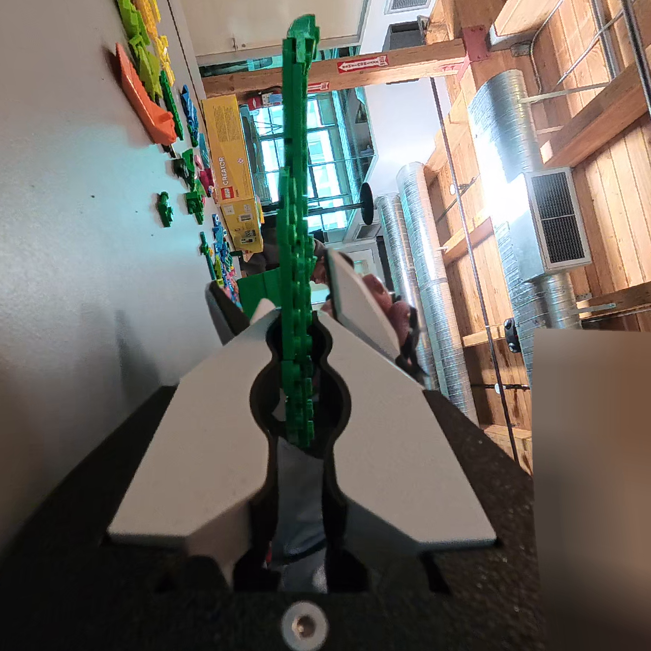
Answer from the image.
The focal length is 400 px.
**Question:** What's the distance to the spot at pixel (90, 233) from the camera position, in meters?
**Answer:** 0.123 meters

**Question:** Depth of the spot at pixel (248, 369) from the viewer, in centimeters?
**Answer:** 9.9 centimeters

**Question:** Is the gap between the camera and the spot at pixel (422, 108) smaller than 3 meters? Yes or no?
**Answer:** No

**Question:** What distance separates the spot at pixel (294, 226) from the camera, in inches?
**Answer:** 4.5 inches

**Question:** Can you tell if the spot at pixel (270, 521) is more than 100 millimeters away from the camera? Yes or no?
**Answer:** No

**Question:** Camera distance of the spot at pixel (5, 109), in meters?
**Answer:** 0.091 meters

